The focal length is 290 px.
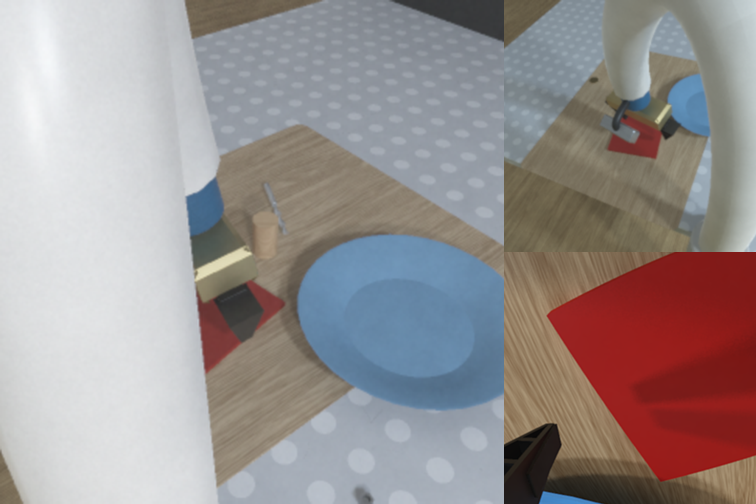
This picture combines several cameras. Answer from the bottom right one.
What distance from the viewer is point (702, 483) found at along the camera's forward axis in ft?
0.534

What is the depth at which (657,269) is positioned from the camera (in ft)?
0.310

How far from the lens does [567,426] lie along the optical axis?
14.7cm

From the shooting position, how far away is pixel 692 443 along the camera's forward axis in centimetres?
13.8

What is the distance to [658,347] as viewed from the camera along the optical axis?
111mm

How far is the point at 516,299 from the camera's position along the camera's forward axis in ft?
0.364

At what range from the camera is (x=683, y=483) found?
0.164m

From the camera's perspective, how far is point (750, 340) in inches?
4.12

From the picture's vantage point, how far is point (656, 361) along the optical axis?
0.114 m
